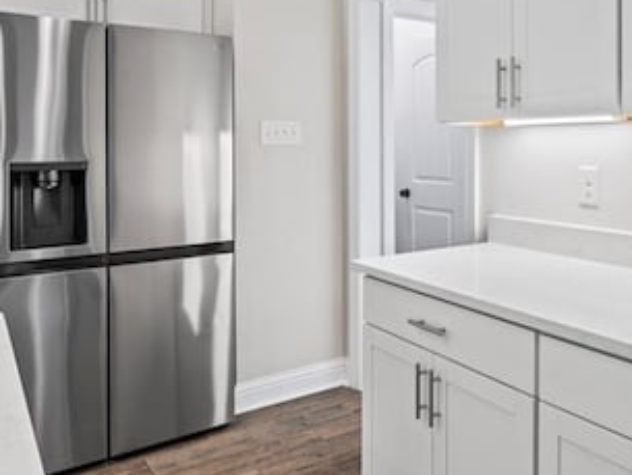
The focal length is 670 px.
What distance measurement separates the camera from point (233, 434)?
313 centimetres

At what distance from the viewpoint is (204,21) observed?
3.32 meters

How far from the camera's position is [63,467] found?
2863 millimetres

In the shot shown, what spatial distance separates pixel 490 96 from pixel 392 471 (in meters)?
1.15

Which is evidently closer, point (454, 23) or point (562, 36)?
point (562, 36)

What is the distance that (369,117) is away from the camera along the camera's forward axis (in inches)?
132

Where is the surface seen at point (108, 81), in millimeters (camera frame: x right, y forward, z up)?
(-791, 2765, 618)

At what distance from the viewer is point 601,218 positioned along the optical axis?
198 cm

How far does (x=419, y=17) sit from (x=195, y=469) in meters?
2.61

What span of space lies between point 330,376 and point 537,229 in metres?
1.70

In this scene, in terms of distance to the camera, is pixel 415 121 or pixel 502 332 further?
pixel 415 121

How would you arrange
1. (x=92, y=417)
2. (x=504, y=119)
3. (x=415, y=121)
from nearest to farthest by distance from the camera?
(x=504, y=119), (x=92, y=417), (x=415, y=121)

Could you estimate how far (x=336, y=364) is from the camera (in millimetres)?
3597

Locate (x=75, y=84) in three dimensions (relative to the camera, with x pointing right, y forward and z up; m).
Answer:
(-0.89, 2.71, 0.59)

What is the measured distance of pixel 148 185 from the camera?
9.49ft

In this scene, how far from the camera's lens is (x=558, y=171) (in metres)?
2.13

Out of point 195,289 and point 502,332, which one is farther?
point 195,289

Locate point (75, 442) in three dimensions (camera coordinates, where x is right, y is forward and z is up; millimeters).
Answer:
(-899, 2875, -779)

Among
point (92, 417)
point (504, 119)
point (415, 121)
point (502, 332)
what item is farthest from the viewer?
point (415, 121)

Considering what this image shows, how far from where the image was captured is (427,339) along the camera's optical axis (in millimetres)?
1807

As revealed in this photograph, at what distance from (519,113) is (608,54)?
13.7 inches

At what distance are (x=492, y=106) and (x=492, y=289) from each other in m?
0.61

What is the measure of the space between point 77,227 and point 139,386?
704 mm
